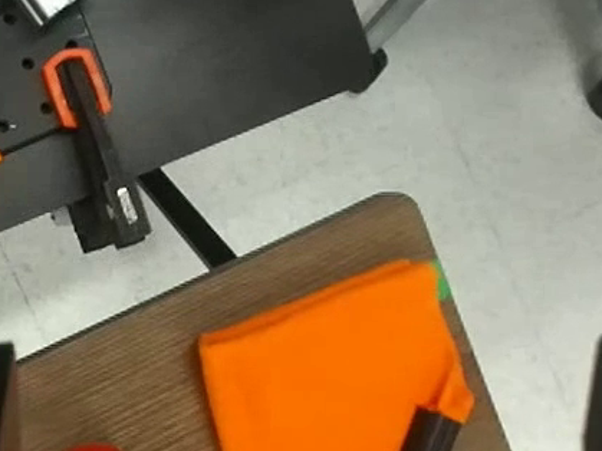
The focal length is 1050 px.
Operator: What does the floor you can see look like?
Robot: The floor is pale, whitish-grey and smooth, with faint marks and lines.
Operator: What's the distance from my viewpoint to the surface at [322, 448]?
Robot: 0.62m
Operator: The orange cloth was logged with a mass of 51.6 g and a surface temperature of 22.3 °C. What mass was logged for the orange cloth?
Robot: The logged mass of the orange cloth is 51.6 g.
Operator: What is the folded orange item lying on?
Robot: It is lying on the brown wood-grain tabletop.
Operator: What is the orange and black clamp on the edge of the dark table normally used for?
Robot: It is normally used to hold things firmly in place.
